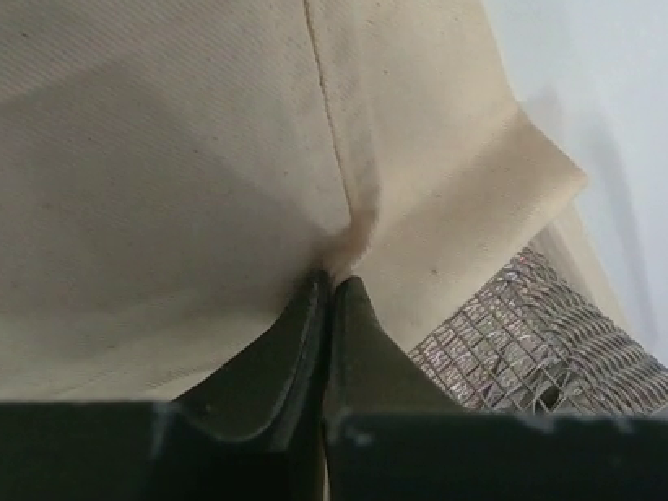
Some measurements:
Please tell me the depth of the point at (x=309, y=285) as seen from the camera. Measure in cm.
13.3 cm, roughly.

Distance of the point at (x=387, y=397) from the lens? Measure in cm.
Approximately 8.0 cm.

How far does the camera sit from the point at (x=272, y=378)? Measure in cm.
About 8.7 cm.

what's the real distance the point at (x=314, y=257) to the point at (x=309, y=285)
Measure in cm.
1.4 cm

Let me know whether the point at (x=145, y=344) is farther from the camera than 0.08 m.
Yes.

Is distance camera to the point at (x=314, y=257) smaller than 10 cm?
No.

